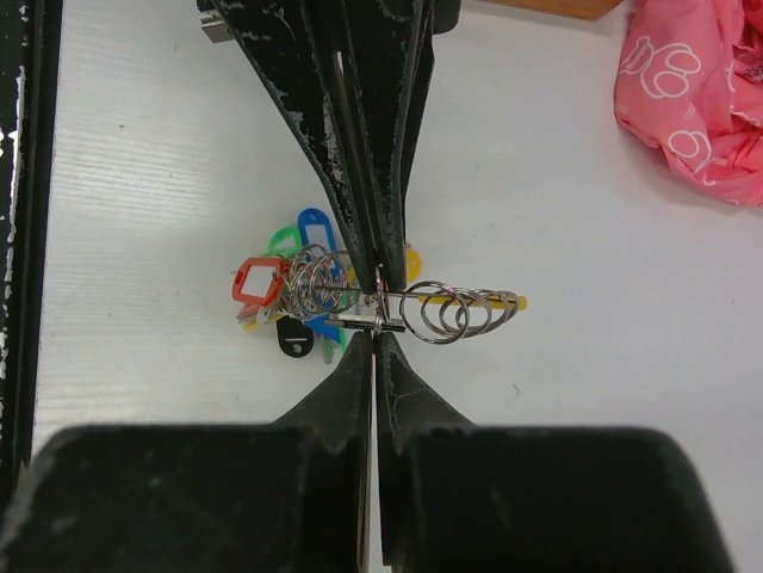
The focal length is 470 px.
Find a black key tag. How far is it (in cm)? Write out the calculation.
Position in the image: (295, 337)
Opposite edges: (278, 337), (314, 337)
Size in pixels = 314 - 278 = 36 px
True size: about 2.1 cm
Distance = focal length * true size / size in pixels = 470 * 2.1 / 36 = 27.4 cm
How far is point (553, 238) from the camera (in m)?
0.362
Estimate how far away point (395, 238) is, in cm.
12.4
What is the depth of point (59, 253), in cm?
25.3
